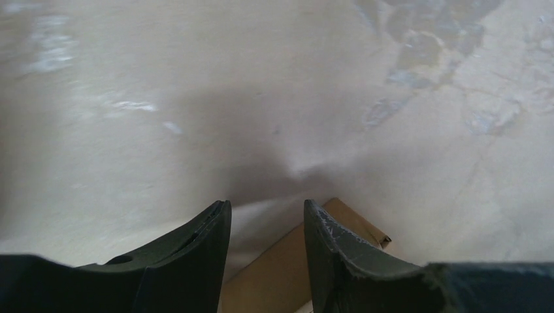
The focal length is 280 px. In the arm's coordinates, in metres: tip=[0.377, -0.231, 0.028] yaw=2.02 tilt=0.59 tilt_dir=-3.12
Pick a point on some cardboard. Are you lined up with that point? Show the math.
Cardboard: pixel (268, 288)
Spot straight below the gripper: (260, 195)
Error right in the image ≈ -0.002 m
Error up in the image ≈ -0.045 m
Image right, in the arm's axes = (cos(yaw), sin(yaw)) = (cos(2.02), sin(2.02)) = (-0.434, 0.901)
Image up, in the arm's axes = (-sin(yaw), cos(yaw)) = (-0.901, -0.434)
Move = error right × image right + error up × image up = -0.002 × (-0.434, 0.901) + (-0.045) × (-0.901, -0.434) = (0.041, 0.018) m
Target = tip + move = (0.377, -0.231) + (0.041, 0.018) = (0.418, -0.213) m
Distance to move = √(0.041² + 0.018²) = 0.045 m
Lined up (within 0.02 m)? 0.045 ≥ 0.02, so no
